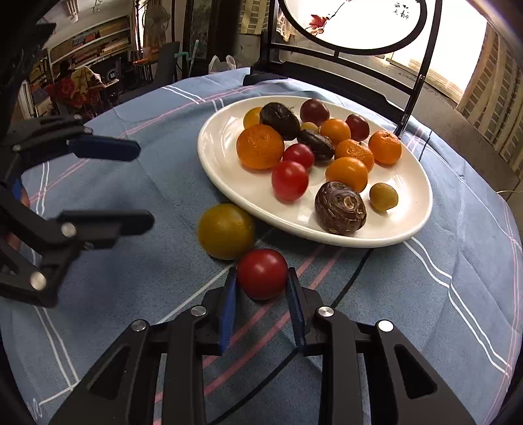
the yellow-green round fruit seen at (226, 230) z distance from camera: 11.8 centimetres
the small red tomato seen at (262, 273) est. width: 2.9 centimetres
viewer distance to the small red tomato seen at (262, 273): 10.8 centimetres
